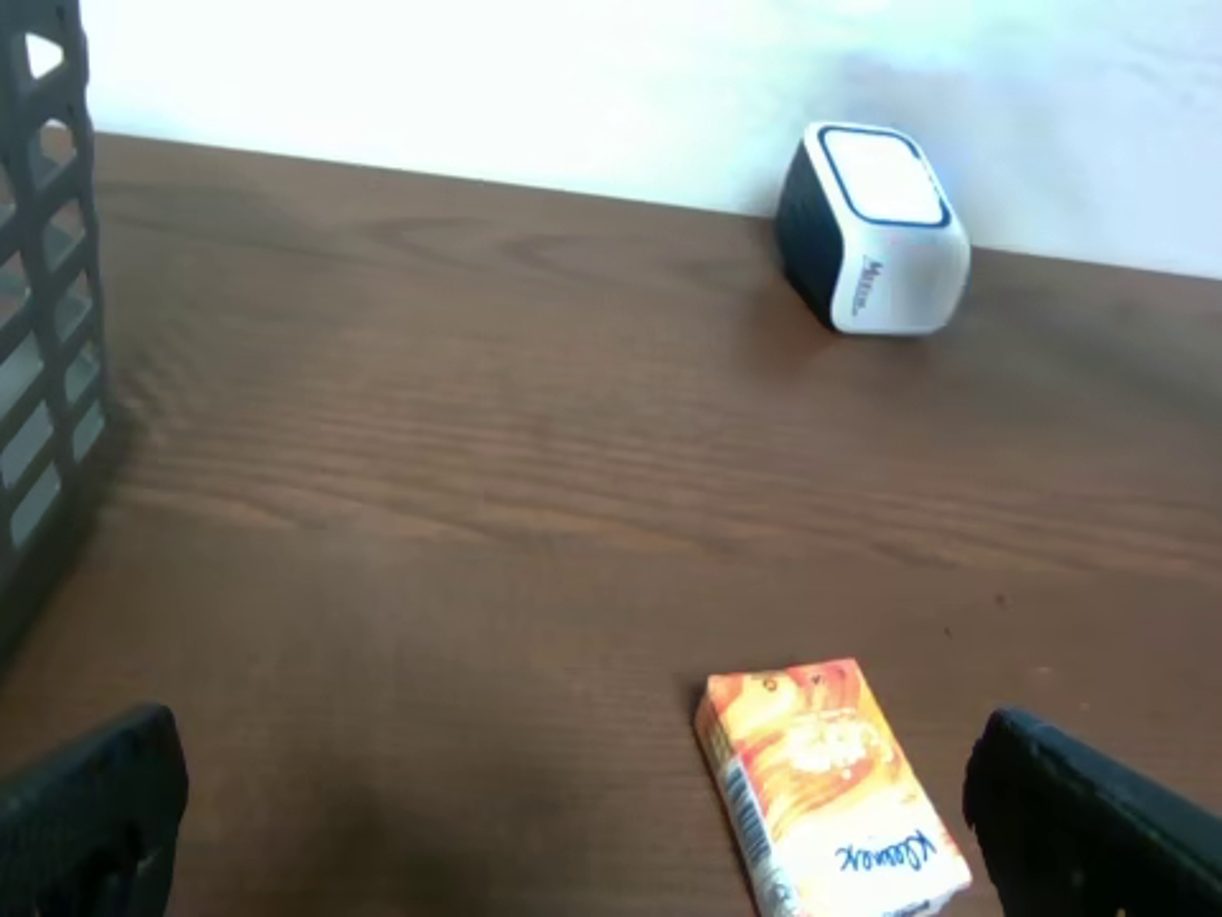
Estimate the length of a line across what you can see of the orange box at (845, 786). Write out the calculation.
True size ≈ 5.9 cm
Opposite edges: (730, 827), (910, 764)
Apparent size = sqrt((910 - 730)^2 + (827 - 764)^2) = 191 px
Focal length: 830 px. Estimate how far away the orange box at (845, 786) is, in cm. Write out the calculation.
Distance from the camera = focal length * true size / apparent size = 830 * 5.9 / 191 = 25.6 cm
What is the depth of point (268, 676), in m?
0.268
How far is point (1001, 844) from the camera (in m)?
0.089
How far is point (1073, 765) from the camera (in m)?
0.078
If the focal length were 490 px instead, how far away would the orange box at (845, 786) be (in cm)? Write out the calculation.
Distance from the camera = focal length * true size / apparent size = 490 * 5.9 / 191 = 15.1 cm
